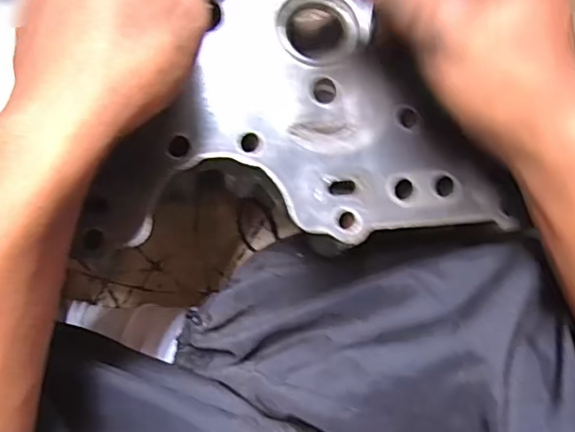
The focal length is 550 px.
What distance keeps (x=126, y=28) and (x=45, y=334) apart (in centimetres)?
12.5

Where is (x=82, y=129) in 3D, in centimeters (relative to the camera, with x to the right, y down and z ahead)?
(-7.4, -3.1, 19.1)

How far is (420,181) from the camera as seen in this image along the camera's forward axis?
0.960 ft

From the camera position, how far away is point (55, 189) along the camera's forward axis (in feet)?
0.61

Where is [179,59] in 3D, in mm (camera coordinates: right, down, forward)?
(-43, -63, 215)

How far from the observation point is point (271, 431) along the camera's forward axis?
297mm

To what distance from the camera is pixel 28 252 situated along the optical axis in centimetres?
18.9

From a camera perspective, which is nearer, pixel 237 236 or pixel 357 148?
pixel 357 148

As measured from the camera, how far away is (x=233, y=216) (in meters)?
0.43

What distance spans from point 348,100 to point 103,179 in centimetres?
13.5

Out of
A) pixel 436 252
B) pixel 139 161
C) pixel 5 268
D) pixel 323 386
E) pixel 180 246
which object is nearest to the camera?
pixel 5 268

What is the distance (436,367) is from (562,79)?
14.1 cm

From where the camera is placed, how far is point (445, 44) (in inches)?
9.42

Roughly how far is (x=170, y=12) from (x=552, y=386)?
241mm

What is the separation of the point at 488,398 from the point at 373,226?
94 mm

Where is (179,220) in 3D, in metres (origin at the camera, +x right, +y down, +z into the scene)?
(-0.084, 0.004, 0.422)

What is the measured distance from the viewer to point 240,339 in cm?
33.0

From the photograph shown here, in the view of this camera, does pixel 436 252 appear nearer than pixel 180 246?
Yes

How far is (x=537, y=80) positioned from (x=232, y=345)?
213mm

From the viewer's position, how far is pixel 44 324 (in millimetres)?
211

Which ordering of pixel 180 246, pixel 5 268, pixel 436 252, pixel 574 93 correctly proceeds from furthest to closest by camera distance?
pixel 180 246 > pixel 436 252 > pixel 574 93 > pixel 5 268

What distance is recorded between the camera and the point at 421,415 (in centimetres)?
28.5
